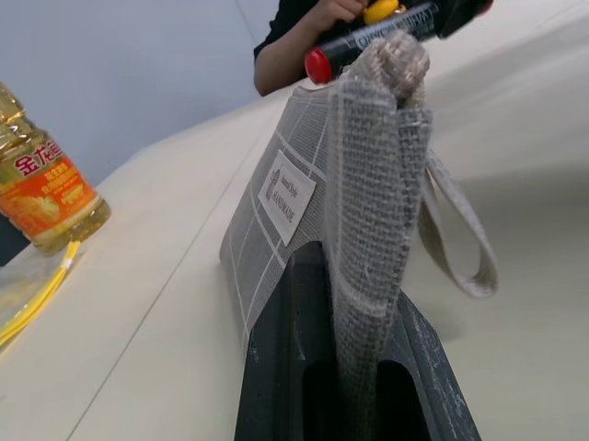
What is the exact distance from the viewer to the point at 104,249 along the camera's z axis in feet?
1.279

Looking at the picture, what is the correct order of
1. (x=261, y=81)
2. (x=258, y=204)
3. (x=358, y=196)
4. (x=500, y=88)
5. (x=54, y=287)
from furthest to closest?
1. (x=261, y=81)
2. (x=54, y=287)
3. (x=500, y=88)
4. (x=258, y=204)
5. (x=358, y=196)

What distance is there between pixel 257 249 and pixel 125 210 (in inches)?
14.96

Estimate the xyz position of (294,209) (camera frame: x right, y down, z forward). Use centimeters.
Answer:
(0.0, -0.4, 13.1)

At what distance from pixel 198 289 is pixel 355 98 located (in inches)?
8.06

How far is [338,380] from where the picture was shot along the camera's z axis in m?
0.061

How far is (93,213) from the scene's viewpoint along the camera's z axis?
46.1 cm

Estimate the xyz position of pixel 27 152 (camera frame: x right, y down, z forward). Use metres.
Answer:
(-0.306, -0.080, 0.411)

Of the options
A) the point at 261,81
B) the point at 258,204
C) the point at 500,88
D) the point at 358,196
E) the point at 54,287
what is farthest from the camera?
the point at 261,81

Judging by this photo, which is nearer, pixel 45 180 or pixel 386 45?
pixel 386 45

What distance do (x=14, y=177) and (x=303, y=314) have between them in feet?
1.535

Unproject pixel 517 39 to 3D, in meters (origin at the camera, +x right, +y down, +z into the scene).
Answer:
(0.218, -0.178, 0.349)

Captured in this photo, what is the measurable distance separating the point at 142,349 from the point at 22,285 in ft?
0.903

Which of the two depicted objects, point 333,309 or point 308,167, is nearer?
point 333,309

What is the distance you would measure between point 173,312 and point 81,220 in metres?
0.291

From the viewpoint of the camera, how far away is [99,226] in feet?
1.527

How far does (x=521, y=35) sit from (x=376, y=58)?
1.285 feet

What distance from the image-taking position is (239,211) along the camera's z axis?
199 mm

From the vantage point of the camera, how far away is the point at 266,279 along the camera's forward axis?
0.463 feet

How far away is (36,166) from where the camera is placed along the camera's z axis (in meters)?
0.415

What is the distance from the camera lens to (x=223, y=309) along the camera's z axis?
0.694 ft

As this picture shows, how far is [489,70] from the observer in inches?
12.47

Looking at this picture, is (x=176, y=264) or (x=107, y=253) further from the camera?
(x=107, y=253)
